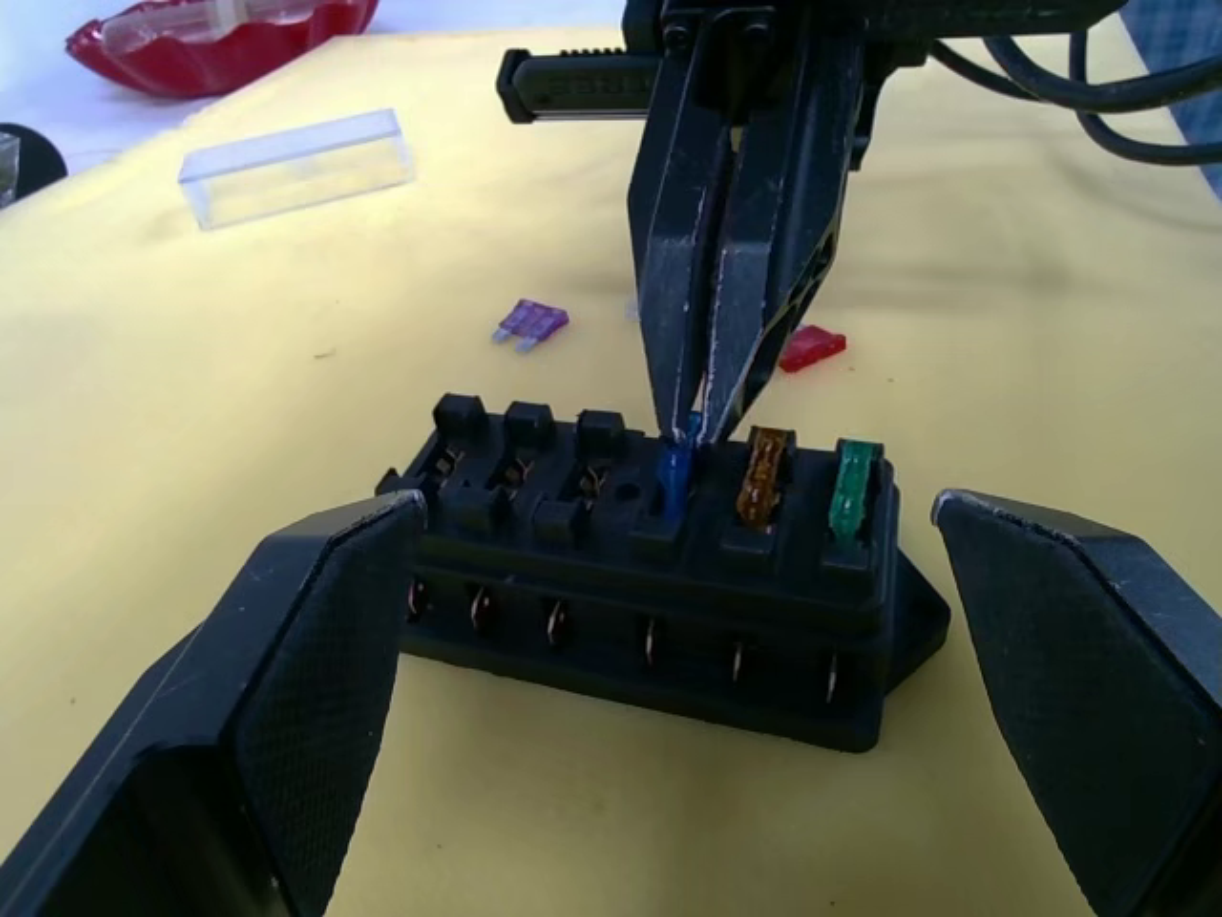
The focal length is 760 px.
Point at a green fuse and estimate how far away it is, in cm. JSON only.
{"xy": [846, 514], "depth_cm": 11.9}
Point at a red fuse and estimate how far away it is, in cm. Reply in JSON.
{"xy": [812, 344], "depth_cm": 20.8}
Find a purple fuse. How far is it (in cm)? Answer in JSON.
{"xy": [531, 319], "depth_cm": 24.1}
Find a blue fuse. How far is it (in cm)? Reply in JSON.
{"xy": [676, 459], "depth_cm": 12.9}
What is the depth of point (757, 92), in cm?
12.5
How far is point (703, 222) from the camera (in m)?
0.118
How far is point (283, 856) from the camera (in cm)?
6.3
